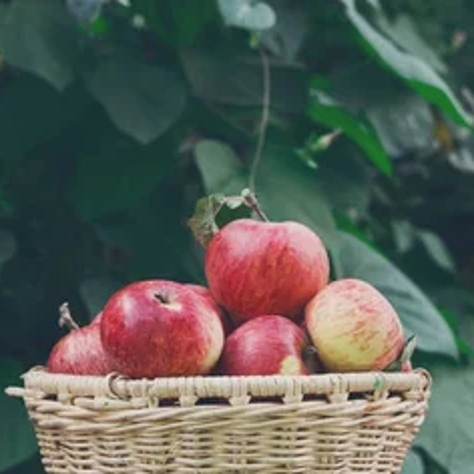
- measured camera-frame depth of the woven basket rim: 110 cm
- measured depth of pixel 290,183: 145 cm
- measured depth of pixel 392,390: 117 cm
